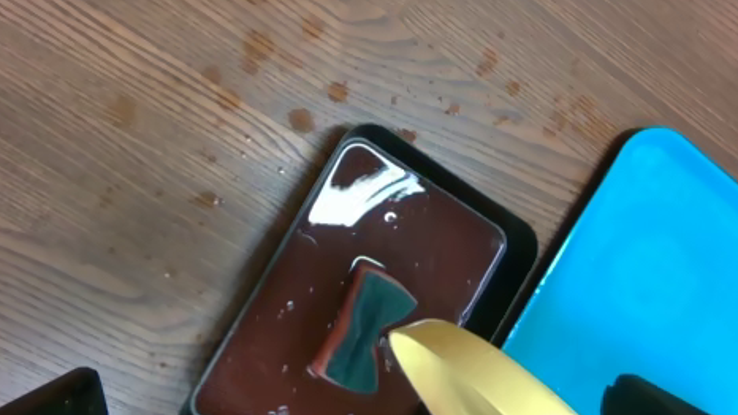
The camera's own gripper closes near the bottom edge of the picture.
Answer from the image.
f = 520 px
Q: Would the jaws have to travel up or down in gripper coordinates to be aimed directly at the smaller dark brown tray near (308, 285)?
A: down
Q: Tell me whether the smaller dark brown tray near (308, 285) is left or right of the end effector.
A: left
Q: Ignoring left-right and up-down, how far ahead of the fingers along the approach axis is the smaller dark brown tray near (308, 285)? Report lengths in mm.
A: 274
